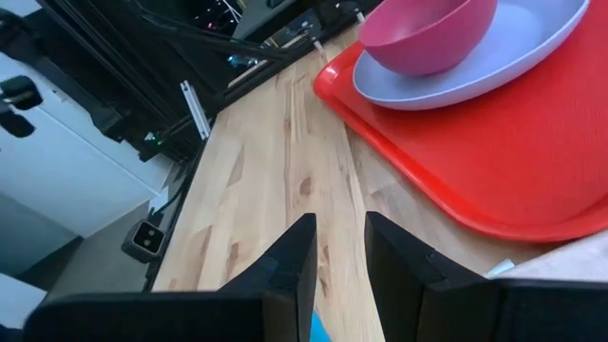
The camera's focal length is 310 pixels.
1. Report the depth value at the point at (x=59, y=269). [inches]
The point at (x=59, y=269) sits about 123.0 in away.
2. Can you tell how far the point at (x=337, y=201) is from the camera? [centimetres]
It's about 32.9 cm away.
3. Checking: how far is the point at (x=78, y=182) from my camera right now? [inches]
It's roughly 109.6 in from the lens.
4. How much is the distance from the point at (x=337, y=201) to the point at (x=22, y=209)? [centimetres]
That's roughly 378.3 cm.
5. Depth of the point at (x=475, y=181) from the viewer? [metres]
That's 0.252 m.
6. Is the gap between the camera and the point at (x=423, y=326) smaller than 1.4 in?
No
